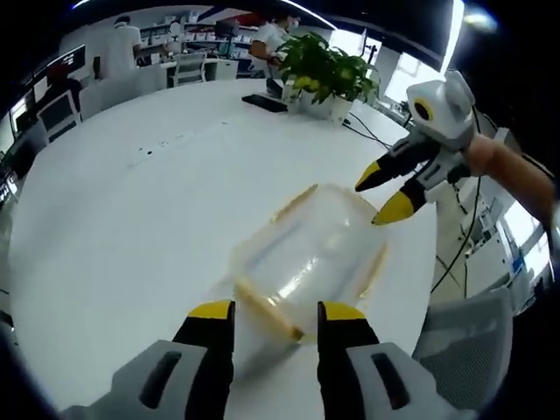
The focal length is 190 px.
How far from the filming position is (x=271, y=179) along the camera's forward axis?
31.3 centimetres

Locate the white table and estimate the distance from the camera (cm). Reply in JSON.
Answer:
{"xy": [131, 227], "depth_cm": 19.4}

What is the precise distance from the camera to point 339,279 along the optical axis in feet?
0.73

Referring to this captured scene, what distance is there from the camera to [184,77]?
6.404ft

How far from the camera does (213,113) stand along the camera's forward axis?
1.489 ft

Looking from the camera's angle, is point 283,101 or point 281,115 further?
point 283,101

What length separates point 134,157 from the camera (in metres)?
0.28

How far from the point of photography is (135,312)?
13.5 cm

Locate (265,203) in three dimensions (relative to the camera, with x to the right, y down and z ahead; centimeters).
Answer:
(-1.7, -1.9, 27.5)

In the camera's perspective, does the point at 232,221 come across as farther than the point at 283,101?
No

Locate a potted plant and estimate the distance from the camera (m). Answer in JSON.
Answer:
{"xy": [328, 70], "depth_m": 0.445}

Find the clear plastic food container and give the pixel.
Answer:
[311, 253]

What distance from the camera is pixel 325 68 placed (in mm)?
444

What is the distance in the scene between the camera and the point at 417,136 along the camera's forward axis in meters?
0.17

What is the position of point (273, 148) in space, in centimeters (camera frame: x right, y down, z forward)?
(-0.7, -14.7, 38.2)

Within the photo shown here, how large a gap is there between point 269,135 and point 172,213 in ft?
0.99

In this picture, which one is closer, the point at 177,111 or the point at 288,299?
the point at 288,299

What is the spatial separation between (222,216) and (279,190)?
4.16 inches

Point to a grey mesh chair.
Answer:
[464,351]

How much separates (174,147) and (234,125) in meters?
0.17

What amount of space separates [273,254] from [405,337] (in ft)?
0.78
